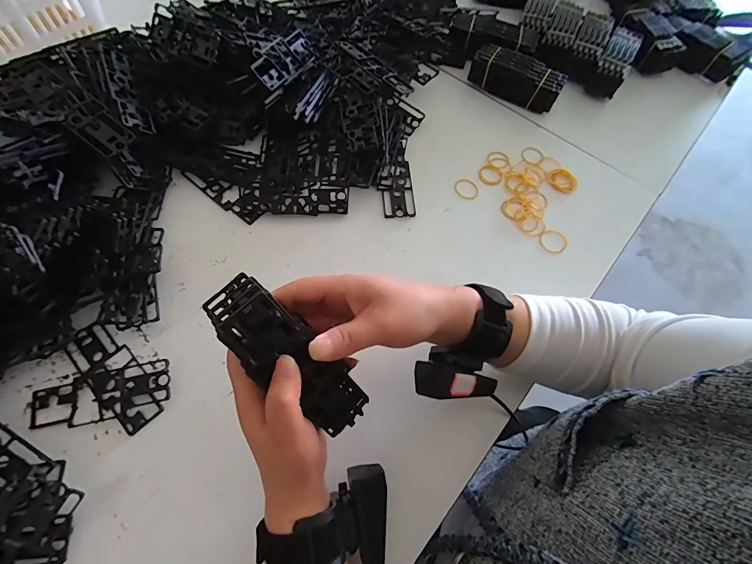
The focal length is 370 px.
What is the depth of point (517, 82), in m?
0.51
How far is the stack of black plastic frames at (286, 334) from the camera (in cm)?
25.2
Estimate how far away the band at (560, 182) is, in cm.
47.4
